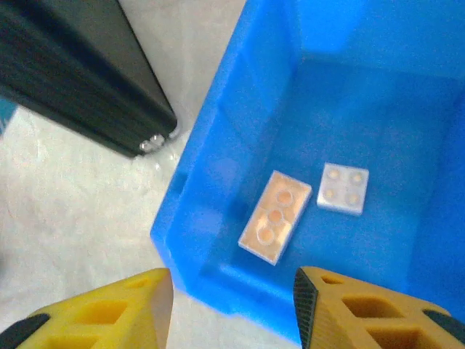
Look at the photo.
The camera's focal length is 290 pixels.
Under 10cm from my fingertips to the blue bin @ 352,83? Answer: no
